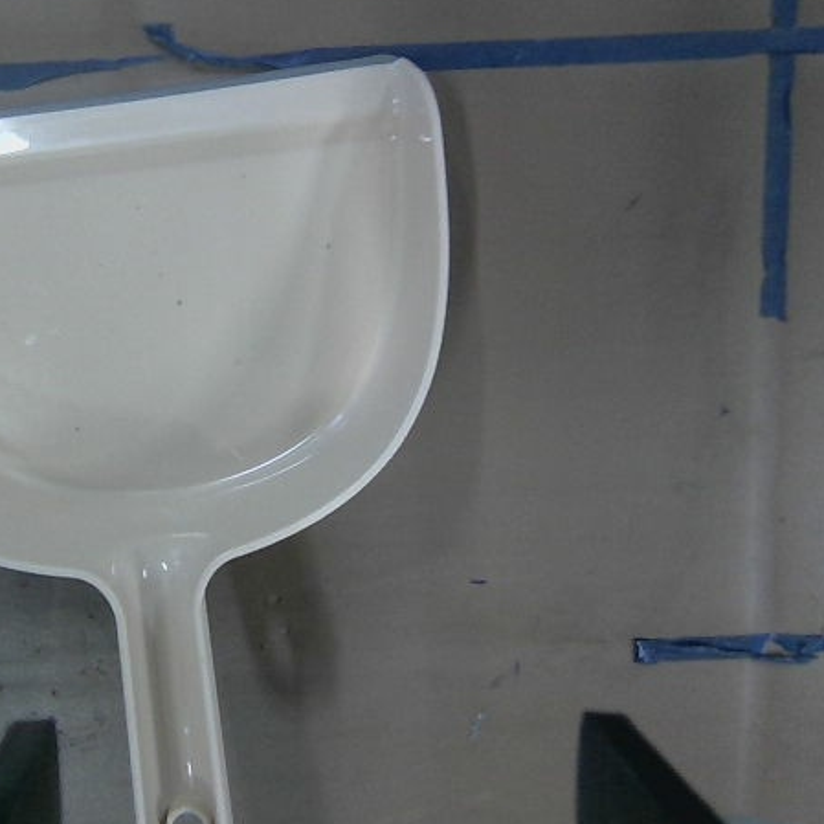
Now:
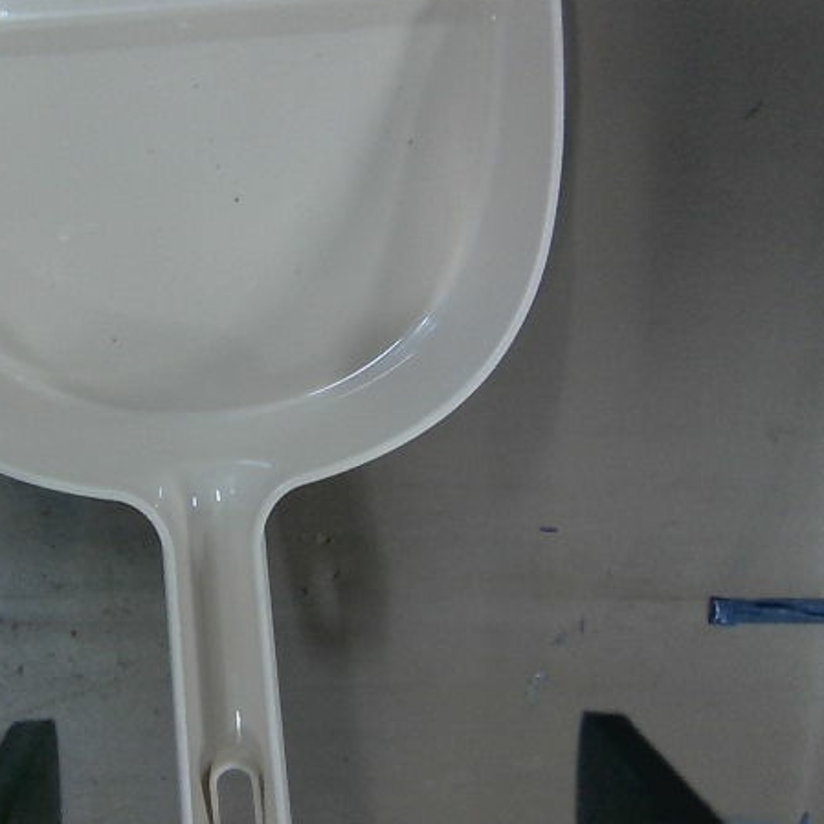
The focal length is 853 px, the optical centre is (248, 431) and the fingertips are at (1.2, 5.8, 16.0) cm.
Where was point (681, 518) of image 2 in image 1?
[600, 567]
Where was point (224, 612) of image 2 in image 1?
[173, 671]
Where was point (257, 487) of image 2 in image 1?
[199, 558]
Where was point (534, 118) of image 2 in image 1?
[428, 225]
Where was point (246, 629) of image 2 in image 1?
[193, 686]
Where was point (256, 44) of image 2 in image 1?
[189, 170]
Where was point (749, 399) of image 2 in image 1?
[653, 457]
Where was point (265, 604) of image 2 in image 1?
[207, 663]
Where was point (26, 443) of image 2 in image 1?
out of view
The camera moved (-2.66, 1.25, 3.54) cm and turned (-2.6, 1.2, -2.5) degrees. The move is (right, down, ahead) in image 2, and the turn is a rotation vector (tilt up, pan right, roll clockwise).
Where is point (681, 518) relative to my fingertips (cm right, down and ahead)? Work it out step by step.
Match in image 1: (600, 567)
Lens distortion: small
Corrected for the turn = (600, 567) rotated by (2.6, -1.2, 2.5) degrees = (572, 541)
Shift in x = 572 - 681 = -109 px
Pixels from centre = 572 - 248 = 324 px
Depth = (focal length * move right - pixels from centre * move ahead) / shift = (853 * (-2.66) - 324 * 3.54) / (-109) = (-2268.98 - 1146.96) / (-109) = -3415.94 / (-109) = 31.3 cm
Right of the camera = (x - centre x) * depth / focal length = (681 - 248) * 31.3 / 853 = 15.9 cm
Down from the camera = (y - centre y) * depth / focal length = (518 - 431) * 31.3 / 853 = 3.2 cm
Offset = (right, down, depth) - fingertips = (15.9, 3.2, 31.3) - (1.2, 5.8, 16.0) = (14.7, -2.6, 15.3) cm
Between the fingers? no
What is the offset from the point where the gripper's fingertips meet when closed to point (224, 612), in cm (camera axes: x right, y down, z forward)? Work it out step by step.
Match in image 1: (173, 671)
Lens distortion: small
Corrected for the turn = (173, 671) rotated by (2.6, -1.2, 2.5) degrees = (146, 626)
Shift in x = 146 - 224 = -78 px
Pixels from centre = 146 - 248 = -102 px
Depth = (focal length * move right - pixels from centre * move ahead) / shift = (853 * (-2.66) - (-102) * 3.54) / (-78) = (-2268.98 - (-361.08)) / (-78) = -1907.9 / (-78) = 24.5 cm
Right of the camera = (x - centre x) * depth / focal length = (224 - 248) * 24.5 / 853 = -0.7 cm
Down from the camera = (y - centre y) * depth / focal length = (612 - 431) * 24.5 / 853 = 5.2 cm
Offset = (right, down, depth) - fingertips = (-0.7, 5.2, 24.5) - (1.2, 5.8, 16.0) = (-1.9, -0.6, 8.5) cm
Between the fingers? no
